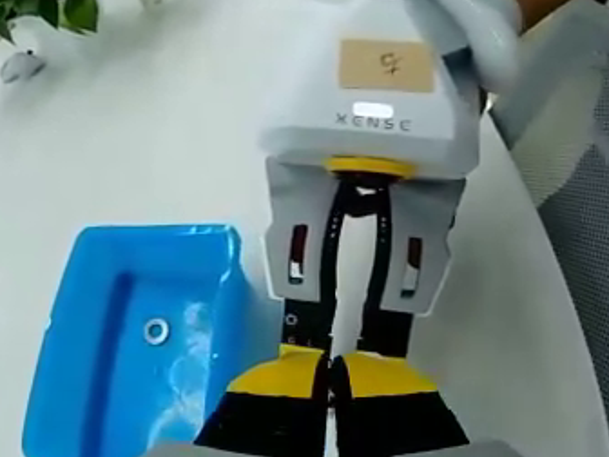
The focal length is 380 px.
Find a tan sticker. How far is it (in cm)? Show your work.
Position in the image: (399, 66)
Endpoints: (339, 63), (431, 68)
Size in pixels = sqrt((431 - 339)^2 + (68 - 63)^2) = 92 px
True size: about 2.4 cm
Depth = focal length * true size / size in pixels = 380 * 2.4 / 92 = 9.9 cm
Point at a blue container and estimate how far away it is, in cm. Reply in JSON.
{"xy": [145, 343], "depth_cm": 22.3}
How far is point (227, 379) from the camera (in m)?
0.183
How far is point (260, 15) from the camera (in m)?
0.593
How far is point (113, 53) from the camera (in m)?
0.547
